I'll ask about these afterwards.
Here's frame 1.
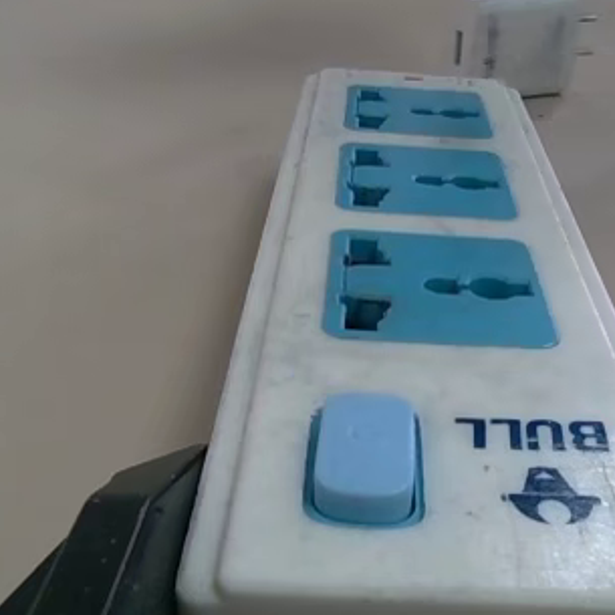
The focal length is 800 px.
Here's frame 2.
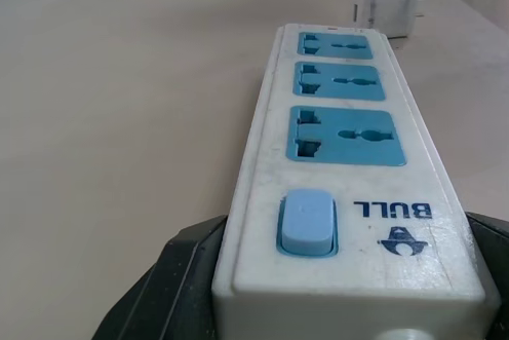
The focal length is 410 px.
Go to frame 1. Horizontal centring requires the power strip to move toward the left.
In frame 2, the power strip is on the right.
